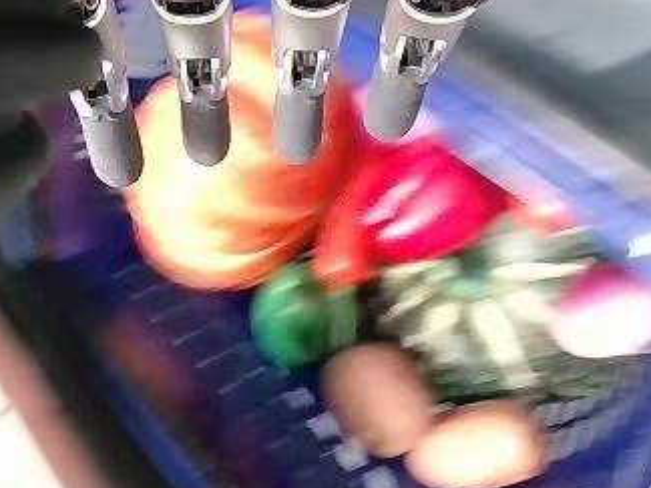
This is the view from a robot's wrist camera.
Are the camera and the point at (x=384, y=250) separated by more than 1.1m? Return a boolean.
False
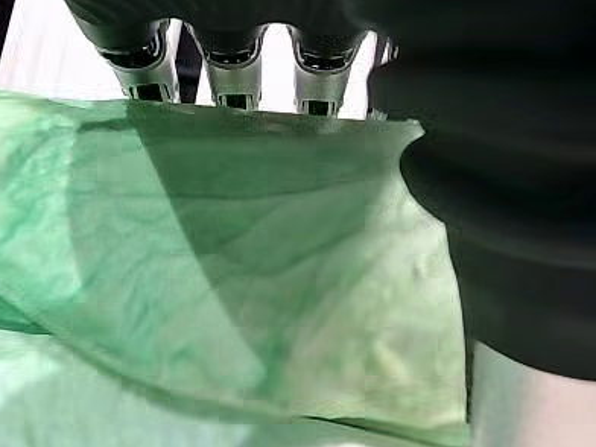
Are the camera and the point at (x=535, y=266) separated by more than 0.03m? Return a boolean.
True
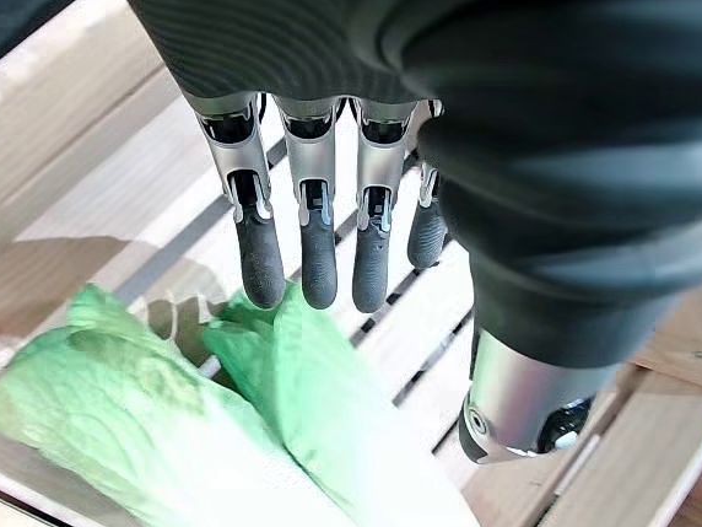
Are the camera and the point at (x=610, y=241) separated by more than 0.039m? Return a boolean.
True
